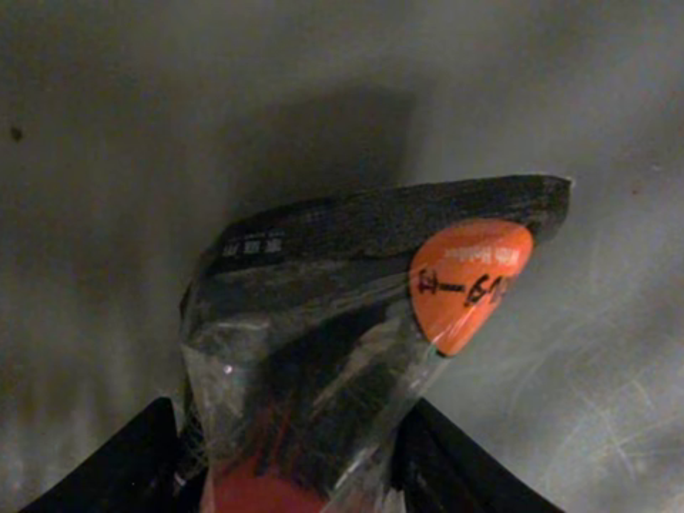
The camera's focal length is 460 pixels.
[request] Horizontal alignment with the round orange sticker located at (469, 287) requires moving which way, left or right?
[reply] Right
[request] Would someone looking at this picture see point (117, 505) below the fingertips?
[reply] Yes
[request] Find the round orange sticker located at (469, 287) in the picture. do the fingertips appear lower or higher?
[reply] Lower
